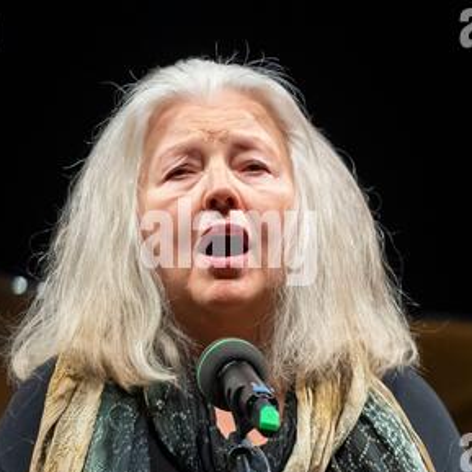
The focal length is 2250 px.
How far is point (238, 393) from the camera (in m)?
1.617
